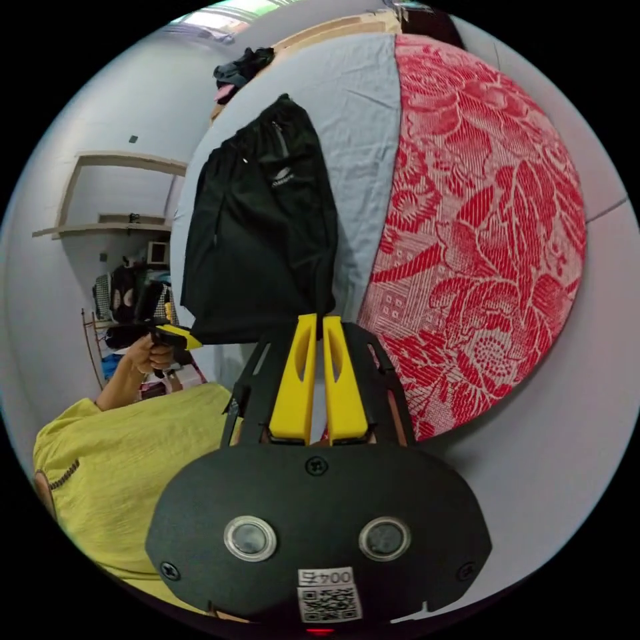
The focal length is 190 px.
**The surface at (x=245, y=187) and the surface at (x=417, y=198): which one is nearer to the camera?**
the surface at (x=417, y=198)

**Estimate the camera's range to the surface at (x=361, y=187). Measure in centimetres. No need to be exact.**
~33 centimetres

**What's the depth of the surface at (x=407, y=217) in this frame (centimetres)? No need to be exact.**
~29 centimetres

**How far is the surface at (x=412, y=347) from where the picture was taken (centimetres)? No need to be exact.**
~32 centimetres

**Which one is farther, camera-wise: the surface at (x=401, y=345) or the surface at (x=254, y=191)?**
the surface at (x=254, y=191)

**Report the point-to-point distance between the surface at (x=412, y=347) and the surface at (x=417, y=198). Measure in centimetres. No need to be exact.**
~28 centimetres

**How far is the surface at (x=361, y=187) located from the surface at (x=245, y=187) (centimetres)? No need to be exact.**
~41 centimetres

**The surface at (x=254, y=191) from the surface at (x=401, y=345), distance (centimetres)? No need to be exact.**
~59 centimetres

